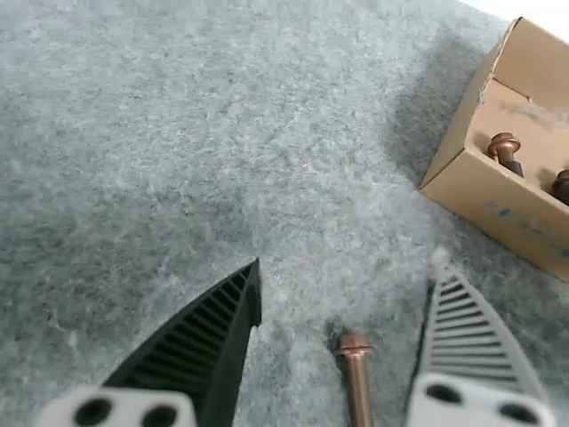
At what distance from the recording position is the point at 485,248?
0.820 feet

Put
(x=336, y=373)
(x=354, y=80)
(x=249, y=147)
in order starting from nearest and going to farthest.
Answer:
1. (x=336, y=373)
2. (x=249, y=147)
3. (x=354, y=80)

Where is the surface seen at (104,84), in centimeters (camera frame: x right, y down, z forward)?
(-10.7, -7.6, 24.0)

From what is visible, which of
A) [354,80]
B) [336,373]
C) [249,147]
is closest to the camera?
[336,373]

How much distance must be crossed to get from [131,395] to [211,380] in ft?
0.055

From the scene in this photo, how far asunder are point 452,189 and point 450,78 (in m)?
0.124

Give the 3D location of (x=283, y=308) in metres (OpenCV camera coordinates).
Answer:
(-0.001, 0.049, 0.204)

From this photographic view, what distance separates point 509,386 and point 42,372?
0.572 feet

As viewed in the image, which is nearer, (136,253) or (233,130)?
(136,253)

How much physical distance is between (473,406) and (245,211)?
0.166 metres

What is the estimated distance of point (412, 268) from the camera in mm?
232

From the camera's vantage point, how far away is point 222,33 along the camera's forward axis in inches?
11.09

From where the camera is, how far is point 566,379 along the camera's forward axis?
0.222 metres

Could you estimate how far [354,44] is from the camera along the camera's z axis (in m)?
0.311

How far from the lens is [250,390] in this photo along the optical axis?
0.604 ft

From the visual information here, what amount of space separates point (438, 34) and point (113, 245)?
0.311 metres

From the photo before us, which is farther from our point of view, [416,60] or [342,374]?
[416,60]

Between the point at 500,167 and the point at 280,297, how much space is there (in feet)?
0.456

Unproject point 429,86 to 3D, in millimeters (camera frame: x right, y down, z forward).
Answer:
(112, -96, 310)

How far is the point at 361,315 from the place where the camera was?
21.2 centimetres

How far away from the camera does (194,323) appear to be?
4.06 inches

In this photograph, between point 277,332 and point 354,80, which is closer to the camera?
point 277,332

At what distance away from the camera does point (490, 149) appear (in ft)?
0.934
